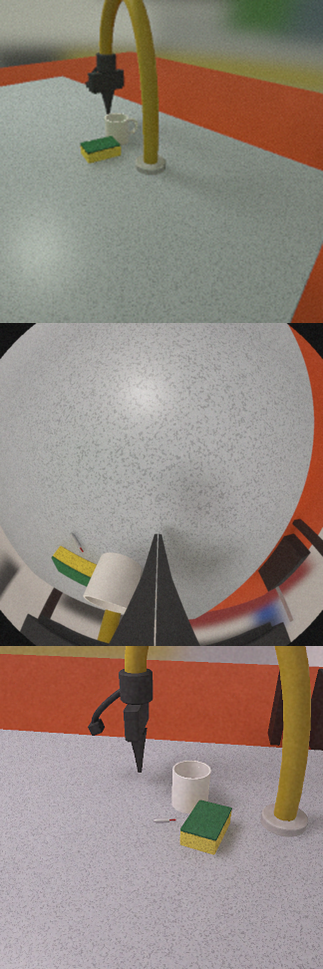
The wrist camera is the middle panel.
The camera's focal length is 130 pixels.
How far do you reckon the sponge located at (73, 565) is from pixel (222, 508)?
27.4 cm
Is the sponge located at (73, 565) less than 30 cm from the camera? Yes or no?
yes
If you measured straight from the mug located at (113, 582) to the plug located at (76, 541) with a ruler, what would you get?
9.6 cm
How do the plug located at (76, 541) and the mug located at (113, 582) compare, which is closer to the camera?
the mug
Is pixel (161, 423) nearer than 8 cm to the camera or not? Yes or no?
no
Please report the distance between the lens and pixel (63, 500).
14.5 cm
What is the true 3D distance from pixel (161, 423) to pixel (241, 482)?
10.7 cm
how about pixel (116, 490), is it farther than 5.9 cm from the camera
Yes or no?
yes
